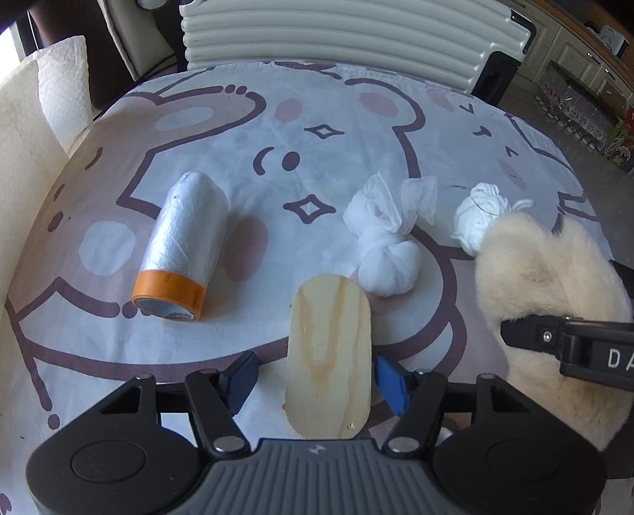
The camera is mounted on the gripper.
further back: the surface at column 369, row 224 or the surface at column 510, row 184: the surface at column 510, row 184
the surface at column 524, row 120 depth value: 723 millimetres
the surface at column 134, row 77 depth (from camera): 289 millimetres
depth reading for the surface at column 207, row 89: 277 millimetres
